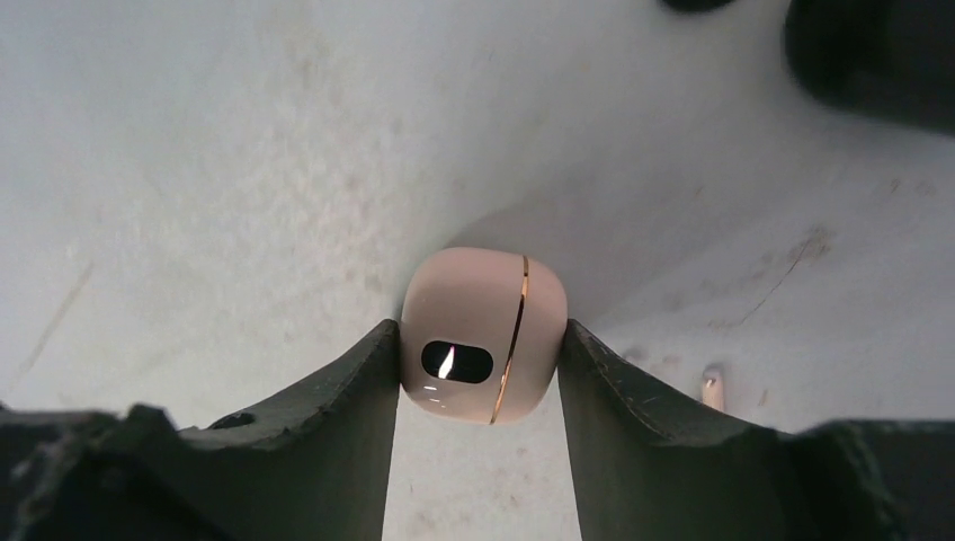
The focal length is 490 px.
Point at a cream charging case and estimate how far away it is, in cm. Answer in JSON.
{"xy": [485, 299], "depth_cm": 12.2}
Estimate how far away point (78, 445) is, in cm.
3.4
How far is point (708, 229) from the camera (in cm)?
13.5
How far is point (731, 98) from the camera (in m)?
0.119
